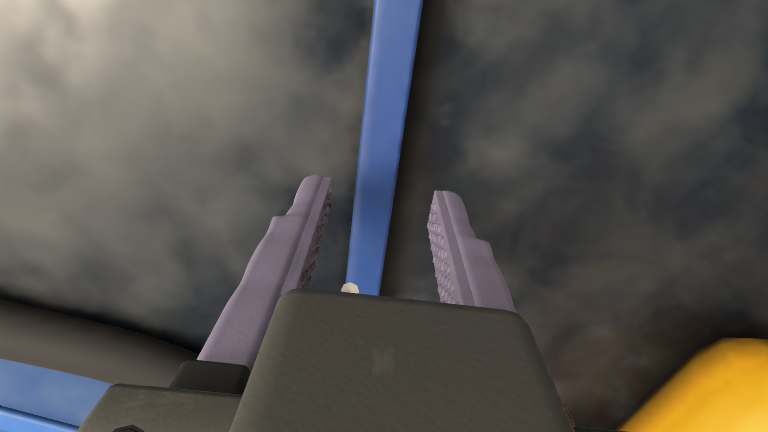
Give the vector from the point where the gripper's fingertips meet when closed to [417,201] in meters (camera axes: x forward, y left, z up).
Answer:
(0.035, -0.018, 0.001)

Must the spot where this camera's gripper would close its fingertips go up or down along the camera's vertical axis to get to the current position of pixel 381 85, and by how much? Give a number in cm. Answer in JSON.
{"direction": "up", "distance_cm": 4.6}

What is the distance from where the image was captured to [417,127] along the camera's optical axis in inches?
7.33

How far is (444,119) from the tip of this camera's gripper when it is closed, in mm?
50

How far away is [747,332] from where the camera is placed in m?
0.242

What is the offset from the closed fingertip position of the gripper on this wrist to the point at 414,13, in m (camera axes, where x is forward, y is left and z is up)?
(-0.017, -0.012, 0.069)

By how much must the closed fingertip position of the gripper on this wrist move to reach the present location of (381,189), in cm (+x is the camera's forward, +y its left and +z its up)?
(1.7, 0.0, 0.6)

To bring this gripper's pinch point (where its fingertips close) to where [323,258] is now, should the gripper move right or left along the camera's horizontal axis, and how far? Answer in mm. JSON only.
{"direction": "left", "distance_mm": 31}

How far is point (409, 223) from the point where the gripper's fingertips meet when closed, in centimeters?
4.4

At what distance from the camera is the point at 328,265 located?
22.1 centimetres

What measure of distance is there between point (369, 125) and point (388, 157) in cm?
1.6

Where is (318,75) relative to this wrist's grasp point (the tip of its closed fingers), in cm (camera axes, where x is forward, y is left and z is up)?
(0.7, 2.7, 5.4)

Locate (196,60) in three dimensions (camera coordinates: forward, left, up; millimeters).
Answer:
(173, 79, 66)

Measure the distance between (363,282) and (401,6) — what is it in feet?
0.415

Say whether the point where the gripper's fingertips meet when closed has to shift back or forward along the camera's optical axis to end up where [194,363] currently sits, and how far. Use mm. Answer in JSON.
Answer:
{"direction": "back", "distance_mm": 96}

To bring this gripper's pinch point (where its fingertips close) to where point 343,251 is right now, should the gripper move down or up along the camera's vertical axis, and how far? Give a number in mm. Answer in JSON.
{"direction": "down", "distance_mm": 25}

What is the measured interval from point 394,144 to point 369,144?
0.035ft

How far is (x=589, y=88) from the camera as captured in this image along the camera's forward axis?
0.178 m

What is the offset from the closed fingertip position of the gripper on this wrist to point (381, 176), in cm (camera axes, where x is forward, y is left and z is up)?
(1.4, 0.0, 1.2)

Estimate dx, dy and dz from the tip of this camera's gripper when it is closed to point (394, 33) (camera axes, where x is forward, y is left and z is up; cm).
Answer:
(-1.3, -0.5, 6.3)
